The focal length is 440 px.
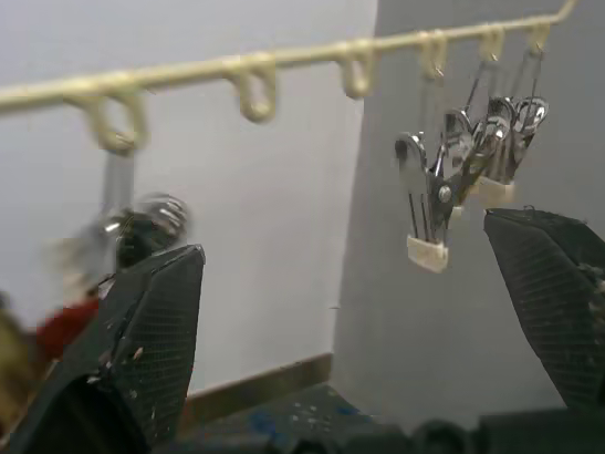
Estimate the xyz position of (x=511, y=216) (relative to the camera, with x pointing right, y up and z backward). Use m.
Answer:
(0.047, 0.002, -0.097)

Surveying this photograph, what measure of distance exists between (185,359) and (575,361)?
7.3cm

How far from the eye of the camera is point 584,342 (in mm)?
69

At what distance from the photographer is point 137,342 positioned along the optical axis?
0.07 metres

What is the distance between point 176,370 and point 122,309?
1.9 centimetres

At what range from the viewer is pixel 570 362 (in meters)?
0.07

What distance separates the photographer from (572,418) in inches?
2.06

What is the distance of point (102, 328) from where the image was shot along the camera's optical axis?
71 millimetres

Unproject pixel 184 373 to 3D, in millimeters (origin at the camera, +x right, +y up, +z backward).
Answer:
(-24, -30, -90)

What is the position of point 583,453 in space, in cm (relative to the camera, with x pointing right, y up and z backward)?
(3.1, -2.5, -4.8)

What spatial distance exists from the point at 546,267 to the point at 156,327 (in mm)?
72

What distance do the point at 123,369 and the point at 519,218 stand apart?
0.269ft

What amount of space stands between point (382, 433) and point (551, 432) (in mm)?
20

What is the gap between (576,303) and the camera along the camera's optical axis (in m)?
0.07

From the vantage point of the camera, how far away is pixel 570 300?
0.237 ft

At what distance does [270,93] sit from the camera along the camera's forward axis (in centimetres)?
19.4

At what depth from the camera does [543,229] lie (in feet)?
0.27
